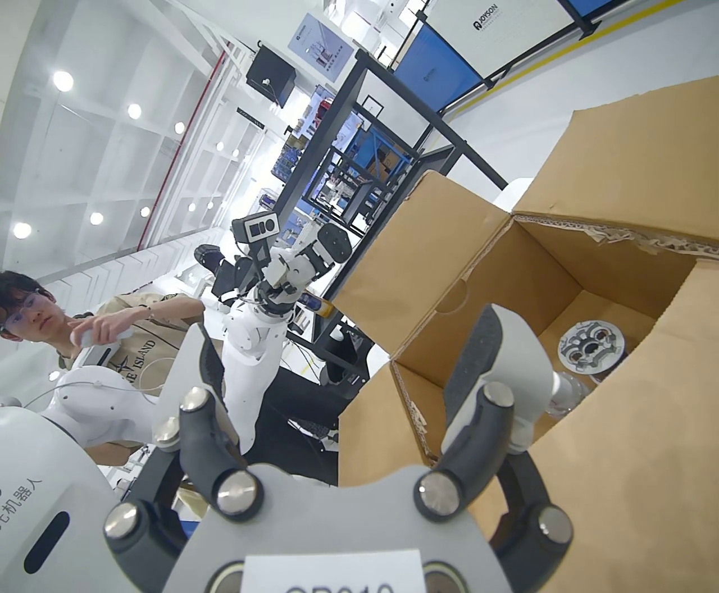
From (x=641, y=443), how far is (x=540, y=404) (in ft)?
0.428

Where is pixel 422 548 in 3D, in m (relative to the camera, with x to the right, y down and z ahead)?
(0.015, 0.052, 0.055)

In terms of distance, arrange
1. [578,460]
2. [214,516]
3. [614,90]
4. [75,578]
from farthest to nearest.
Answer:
1. [614,90]
2. [75,578]
3. [578,460]
4. [214,516]

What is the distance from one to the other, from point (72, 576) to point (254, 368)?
1.100ft

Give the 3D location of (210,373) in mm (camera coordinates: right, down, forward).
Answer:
(-49, 26, 95)

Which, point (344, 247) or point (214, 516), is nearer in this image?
point (214, 516)

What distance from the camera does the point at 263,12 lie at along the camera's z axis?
2.745 metres

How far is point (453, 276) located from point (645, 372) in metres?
0.211

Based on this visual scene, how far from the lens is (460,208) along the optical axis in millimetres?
334

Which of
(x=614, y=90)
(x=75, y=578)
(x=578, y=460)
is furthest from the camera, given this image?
(x=614, y=90)

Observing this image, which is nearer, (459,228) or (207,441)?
(207,441)

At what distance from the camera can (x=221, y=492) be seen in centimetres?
6.2

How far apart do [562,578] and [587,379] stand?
0.677 feet

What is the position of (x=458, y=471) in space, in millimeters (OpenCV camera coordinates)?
(26, 41, 64)

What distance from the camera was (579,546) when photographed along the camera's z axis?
133 mm

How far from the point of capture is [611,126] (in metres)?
0.226

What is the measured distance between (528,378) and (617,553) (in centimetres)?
13.7

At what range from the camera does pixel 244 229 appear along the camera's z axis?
0.393 meters

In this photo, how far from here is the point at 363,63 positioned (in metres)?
0.623

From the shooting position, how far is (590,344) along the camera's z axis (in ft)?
0.854

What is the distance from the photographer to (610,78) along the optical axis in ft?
4.451

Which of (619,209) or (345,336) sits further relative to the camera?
(345,336)

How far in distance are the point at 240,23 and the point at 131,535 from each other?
4385mm
